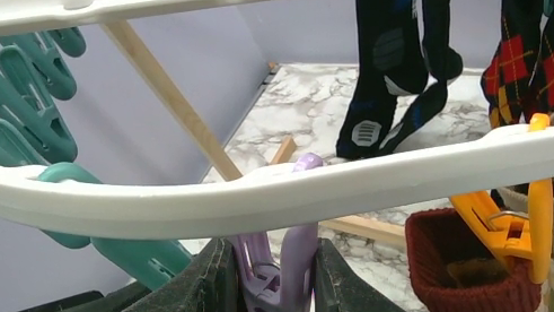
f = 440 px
- Horizontal alignment with the teal clip seen at 38,48 requires moving which way, left or right?
- Left.
- In this wrist-cam shot, is the sock seen at 506,80 on the left or the right side of the fingers?
- Right.
- What forward distance along the gripper's axis separates the fingertips from the sock seen at 506,80? Roughly is fine.
- 235 millimeters.
